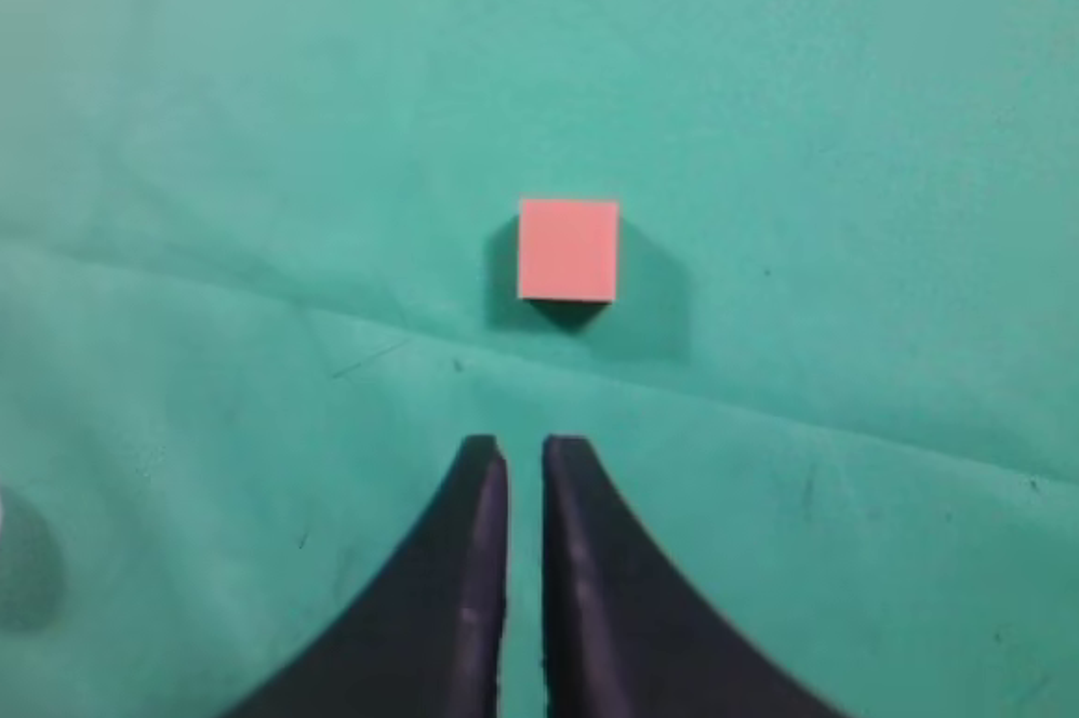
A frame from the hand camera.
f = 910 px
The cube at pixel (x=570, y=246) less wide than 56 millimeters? Yes.
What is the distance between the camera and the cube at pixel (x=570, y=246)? About 33.2 centimeters.
